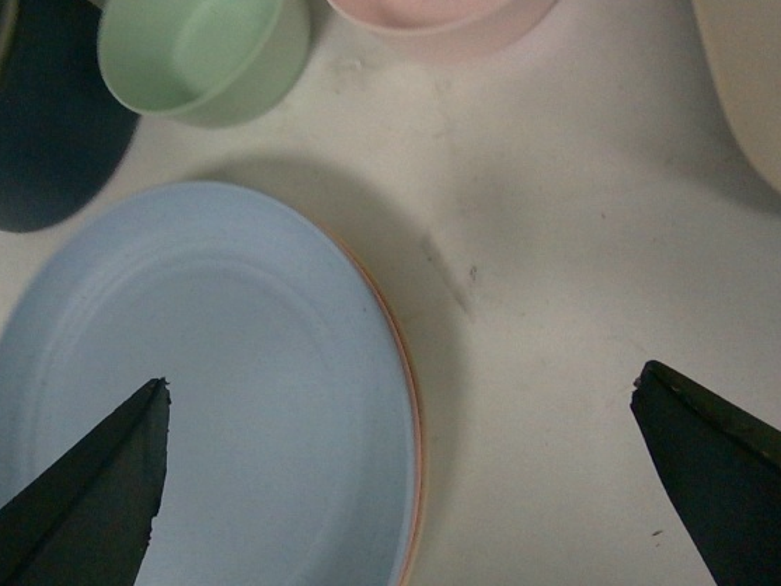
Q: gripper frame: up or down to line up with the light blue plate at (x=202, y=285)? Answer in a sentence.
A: Shift down.
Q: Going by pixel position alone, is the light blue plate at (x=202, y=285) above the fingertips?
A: Yes.
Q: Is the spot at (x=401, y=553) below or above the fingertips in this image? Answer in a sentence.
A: In the image, the spot at (x=401, y=553) is below the fingertips.
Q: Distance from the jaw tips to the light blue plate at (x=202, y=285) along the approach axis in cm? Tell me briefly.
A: About 16 centimeters, forward only.
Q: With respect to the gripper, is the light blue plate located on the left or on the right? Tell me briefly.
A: Going by the photo, left.
